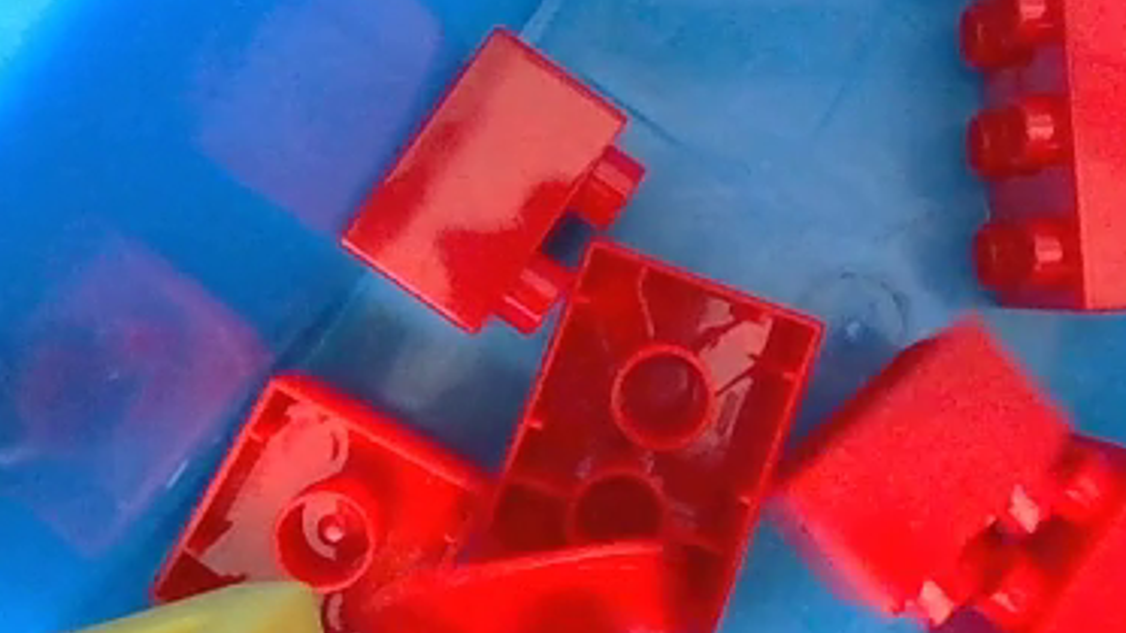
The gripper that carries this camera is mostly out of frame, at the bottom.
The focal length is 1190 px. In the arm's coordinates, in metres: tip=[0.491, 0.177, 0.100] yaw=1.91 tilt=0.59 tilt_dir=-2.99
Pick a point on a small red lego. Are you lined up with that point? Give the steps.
Small red lego: at (670, 380)
Going straight down, the gripper lands at: (700, 534)
Error right in the picture ≈ -0.003 m
Error up in the picture ≈ 0.019 m
Picture right, in the arm's axes = (cos(yaw), sin(yaw)) = (cos(1.91), sin(1.91)) = (-0.333, 0.943)
Picture up, in the arm's axes = (-sin(yaw), cos(yaw)) = (-0.943, -0.333)
Move = error right · picture right + error up · picture up = -0.003 · (-0.333, 0.943) + 0.019 · (-0.943, -0.333) = (-0.017, -0.009) m
New position = tip + move = (0.491, 0.177) + (-0.017, -0.009) = (0.474, 0.168) m
Distance to move = √((-0.017)² + (-0.009)²) = 0.019 m
Lined up (within 0.02 m)? 0.019 < 0.02, so yes
